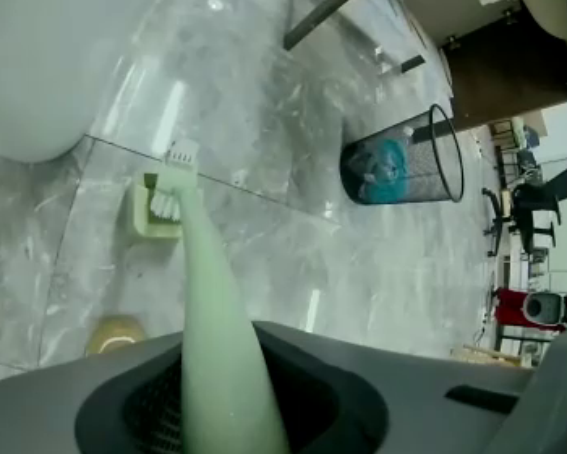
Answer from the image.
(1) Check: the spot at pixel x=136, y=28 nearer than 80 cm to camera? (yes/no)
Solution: Yes
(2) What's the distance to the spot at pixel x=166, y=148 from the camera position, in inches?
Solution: About 15.1 in
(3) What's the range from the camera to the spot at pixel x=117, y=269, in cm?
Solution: About 33.8 cm
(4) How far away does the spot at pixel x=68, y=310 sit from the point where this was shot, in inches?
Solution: About 11.3 in
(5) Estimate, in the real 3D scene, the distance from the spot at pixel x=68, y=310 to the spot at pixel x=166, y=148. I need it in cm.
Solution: About 32.2 cm
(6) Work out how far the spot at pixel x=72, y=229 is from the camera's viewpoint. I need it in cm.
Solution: About 29.1 cm
